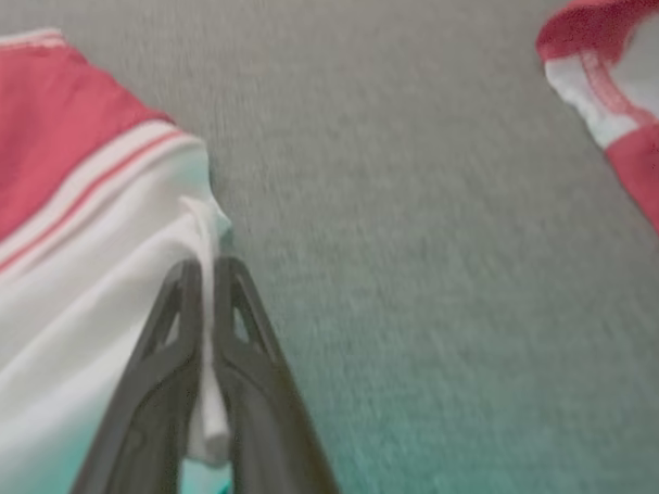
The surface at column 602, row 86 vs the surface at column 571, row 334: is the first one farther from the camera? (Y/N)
Y
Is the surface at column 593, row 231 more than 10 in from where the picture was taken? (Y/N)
N
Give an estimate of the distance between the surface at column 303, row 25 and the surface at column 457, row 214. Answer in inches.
about 4.3 in
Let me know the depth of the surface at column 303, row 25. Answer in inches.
about 8.5 in
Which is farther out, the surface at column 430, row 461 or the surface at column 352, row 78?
the surface at column 352, row 78
